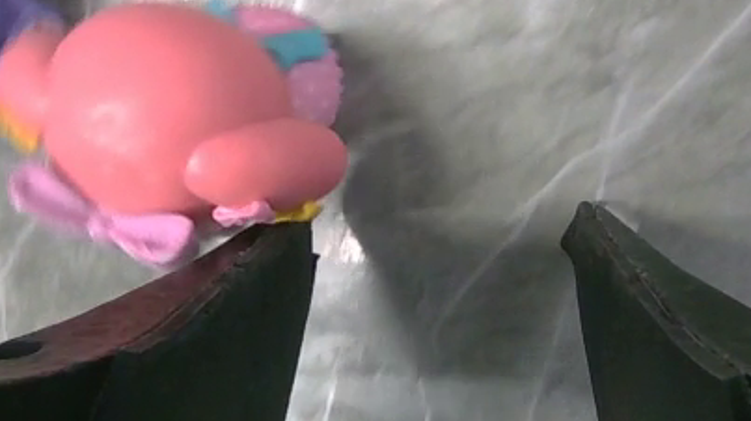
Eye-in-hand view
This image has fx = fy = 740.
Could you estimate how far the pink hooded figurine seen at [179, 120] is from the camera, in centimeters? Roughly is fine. Around 11 cm
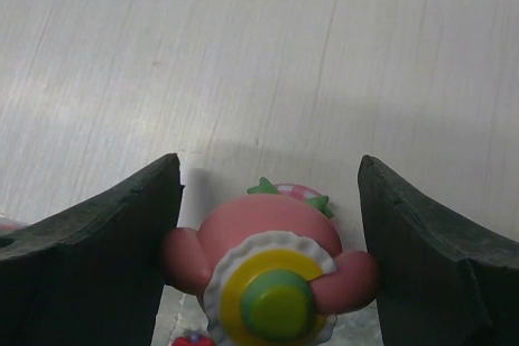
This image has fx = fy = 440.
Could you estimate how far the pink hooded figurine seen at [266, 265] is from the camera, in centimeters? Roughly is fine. Around 10 cm
